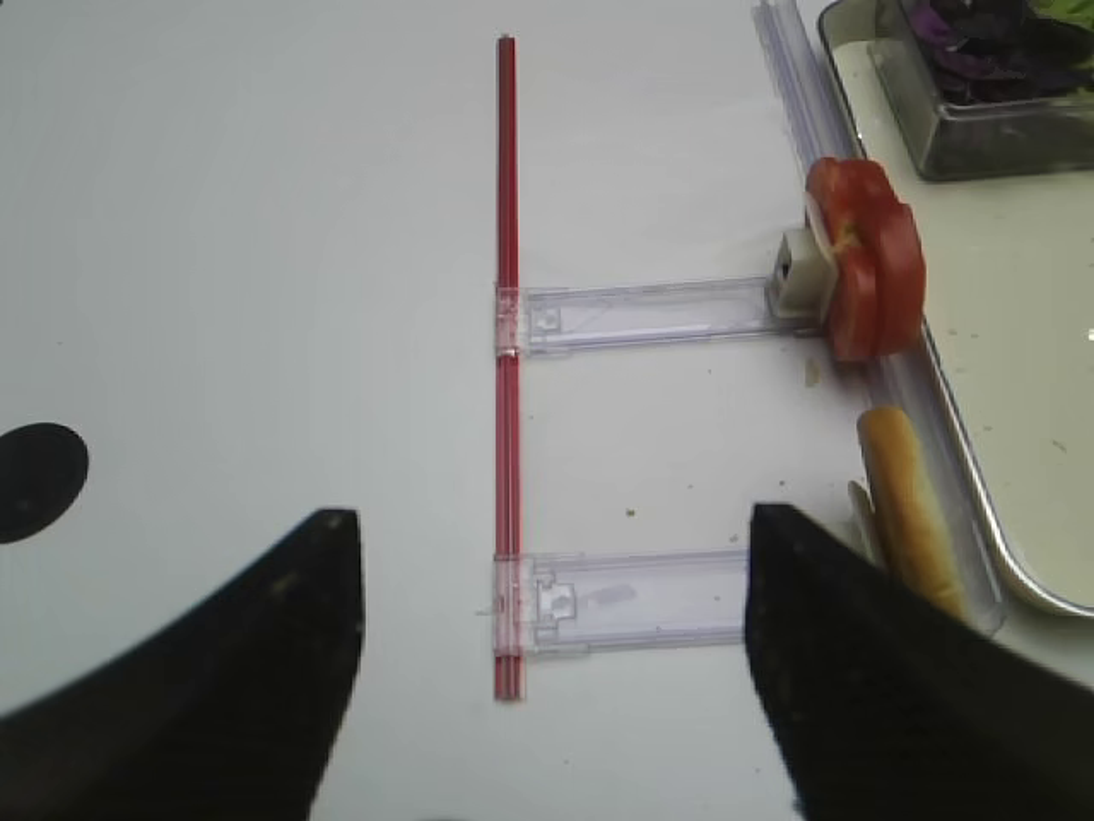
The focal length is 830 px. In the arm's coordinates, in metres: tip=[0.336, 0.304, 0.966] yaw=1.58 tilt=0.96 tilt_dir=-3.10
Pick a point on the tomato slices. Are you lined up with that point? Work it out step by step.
Tomato slices: pixel (869, 283)
Where the gripper would land if lowered straight down: (574, 780)
Gap right in the image ≈ 0.122 m
Gap up in the image ≈ 0.168 m
Image right, in the arm's axes = (cos(yaw), sin(yaw)) = (cos(1.58), sin(1.58)) = (-0.009, 1.000)
Image up, in the arm's axes = (-sin(yaw), cos(yaw)) = (-1.000, -0.009)
Move = gap right × image right + gap up × image up = 0.122 × (-0.009, 1.000) + 0.168 × (-1.000, -0.009) = (-0.169, 0.120) m
Target = tip + move = (0.336, 0.304) + (-0.169, 0.120) = (0.167, 0.424) m
Distance to move = √((-0.169)² + 0.120²) = 0.207 m
Lined up (within 0.02 m)? 0.207 ≥ 0.02, so no
